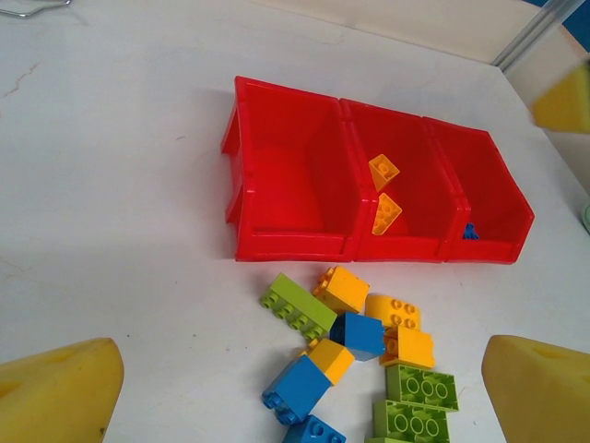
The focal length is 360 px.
### What is the projected distance from the fingertips to the lime green lego at <291, 304> along the approach direction? Tell me briefly.
Roughly 18.0 cm.

### In this wrist-cam shot, should you move up or down to point straight at the blue brick at <296, 391>? Answer in a sentence.
I'd say down.

### How far to the side of the end effector does the lime green lego at <291, 304> lie? Reply in plain English.
0.6 cm to the left to line up with the lime green lego at <291, 304>.

### Looking at the image, how far left or right of the fingertips is the blue brick at <296, 391>? Tell me briefly.
Roughly 0.2 cm to the left.

